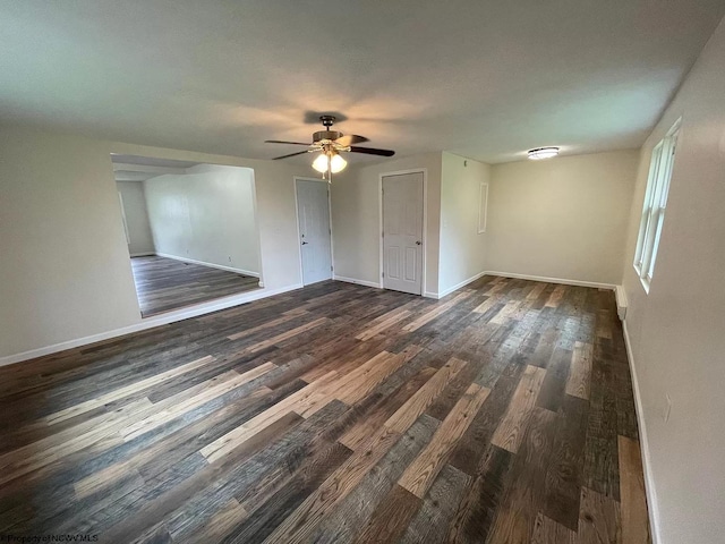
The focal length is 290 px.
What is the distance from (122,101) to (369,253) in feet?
13.7

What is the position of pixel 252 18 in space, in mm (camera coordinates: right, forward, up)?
(-516, 1333, 1184)

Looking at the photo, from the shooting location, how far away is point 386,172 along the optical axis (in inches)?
202

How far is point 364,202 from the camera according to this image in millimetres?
5613

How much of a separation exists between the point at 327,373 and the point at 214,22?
102 inches

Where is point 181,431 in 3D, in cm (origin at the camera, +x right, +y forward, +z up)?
(-131, 206, -115)

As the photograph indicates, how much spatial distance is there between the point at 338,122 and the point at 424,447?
2.86 meters

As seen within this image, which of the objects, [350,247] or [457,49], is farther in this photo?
[350,247]

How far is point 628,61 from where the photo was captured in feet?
5.85

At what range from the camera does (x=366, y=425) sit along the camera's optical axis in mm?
2068

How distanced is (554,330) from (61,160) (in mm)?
6064

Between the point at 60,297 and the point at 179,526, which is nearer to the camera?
the point at 179,526

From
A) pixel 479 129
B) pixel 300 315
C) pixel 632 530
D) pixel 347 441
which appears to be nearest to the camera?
pixel 632 530

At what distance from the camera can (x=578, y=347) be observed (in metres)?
3.11

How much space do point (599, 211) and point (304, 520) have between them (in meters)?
6.21

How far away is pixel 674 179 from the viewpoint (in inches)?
79.7

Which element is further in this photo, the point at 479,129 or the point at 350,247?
the point at 350,247

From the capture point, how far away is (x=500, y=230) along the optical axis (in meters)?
6.22

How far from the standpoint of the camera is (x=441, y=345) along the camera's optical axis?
3.25 meters

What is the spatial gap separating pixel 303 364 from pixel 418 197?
10.9 ft

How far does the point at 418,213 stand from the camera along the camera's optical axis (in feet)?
16.0

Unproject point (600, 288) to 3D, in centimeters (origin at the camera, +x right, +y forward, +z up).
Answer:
(436, 521, -30)

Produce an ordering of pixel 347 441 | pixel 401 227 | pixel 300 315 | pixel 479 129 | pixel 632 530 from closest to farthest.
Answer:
pixel 632 530 → pixel 347 441 → pixel 479 129 → pixel 300 315 → pixel 401 227
